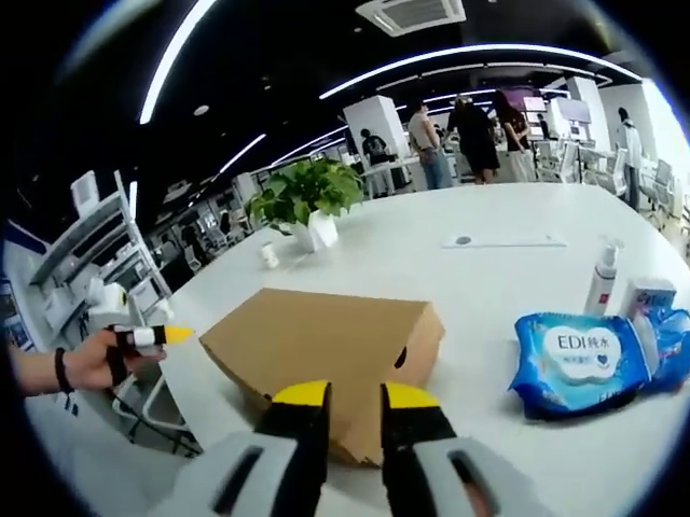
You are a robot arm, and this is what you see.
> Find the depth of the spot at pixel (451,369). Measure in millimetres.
233 mm
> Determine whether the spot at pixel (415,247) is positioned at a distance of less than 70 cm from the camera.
yes
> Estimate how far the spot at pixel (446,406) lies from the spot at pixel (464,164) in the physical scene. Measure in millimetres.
3124 mm
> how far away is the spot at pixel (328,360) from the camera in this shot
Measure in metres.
0.190 m
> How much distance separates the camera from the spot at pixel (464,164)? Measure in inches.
98.2 in
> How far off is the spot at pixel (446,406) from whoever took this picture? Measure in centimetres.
19.6 cm
